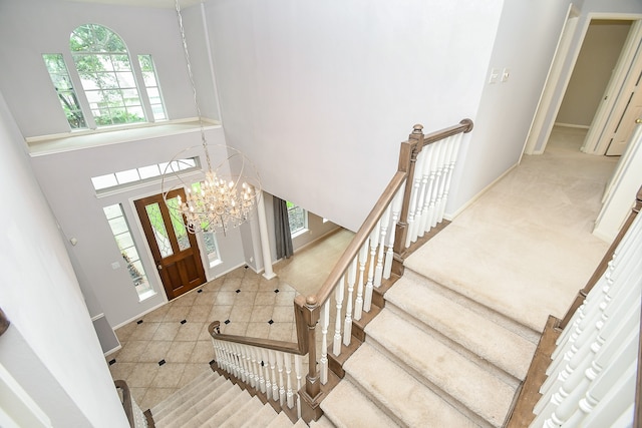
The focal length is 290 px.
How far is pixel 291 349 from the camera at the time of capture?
1.98 m

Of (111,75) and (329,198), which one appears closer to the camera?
(329,198)

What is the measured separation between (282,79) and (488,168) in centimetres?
284

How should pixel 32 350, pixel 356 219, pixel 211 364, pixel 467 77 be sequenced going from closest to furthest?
pixel 32 350 < pixel 467 77 < pixel 356 219 < pixel 211 364

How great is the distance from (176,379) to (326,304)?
4118 millimetres

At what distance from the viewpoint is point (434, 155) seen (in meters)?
2.33

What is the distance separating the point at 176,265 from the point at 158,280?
0.41 meters

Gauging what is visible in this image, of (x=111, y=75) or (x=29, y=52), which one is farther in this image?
(x=111, y=75)

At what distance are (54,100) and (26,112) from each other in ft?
1.32

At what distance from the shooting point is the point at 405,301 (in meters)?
2.21

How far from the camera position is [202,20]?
481 centimetres

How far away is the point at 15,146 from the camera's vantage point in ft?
9.27

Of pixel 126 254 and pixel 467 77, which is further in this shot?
pixel 126 254

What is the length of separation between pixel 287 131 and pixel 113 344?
185 inches

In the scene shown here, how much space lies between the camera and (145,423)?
10.7 feet

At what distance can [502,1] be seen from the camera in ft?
6.70

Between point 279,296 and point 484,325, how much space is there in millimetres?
4717

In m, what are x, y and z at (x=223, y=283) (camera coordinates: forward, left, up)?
(6.53, 2.21, -1.56)

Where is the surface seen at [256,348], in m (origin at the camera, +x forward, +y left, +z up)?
(2.54, 0.57, -1.18)

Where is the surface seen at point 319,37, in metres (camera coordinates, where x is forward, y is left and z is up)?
(3.30, 0.02, 2.01)

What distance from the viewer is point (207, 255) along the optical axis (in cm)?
636

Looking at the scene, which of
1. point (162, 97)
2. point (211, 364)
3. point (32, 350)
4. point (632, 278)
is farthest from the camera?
point (162, 97)

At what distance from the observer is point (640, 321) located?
701 millimetres
